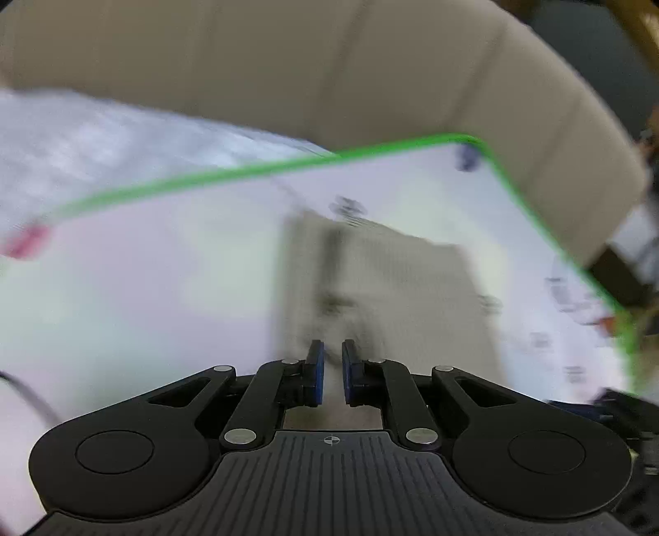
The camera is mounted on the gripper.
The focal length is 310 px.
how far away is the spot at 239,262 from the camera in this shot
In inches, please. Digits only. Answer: 8.5
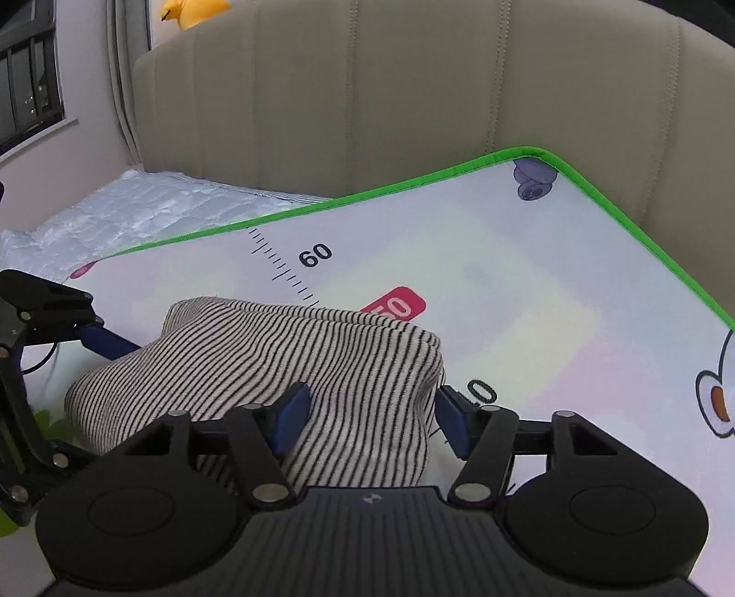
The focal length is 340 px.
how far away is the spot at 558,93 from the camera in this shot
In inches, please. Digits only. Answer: 8.3
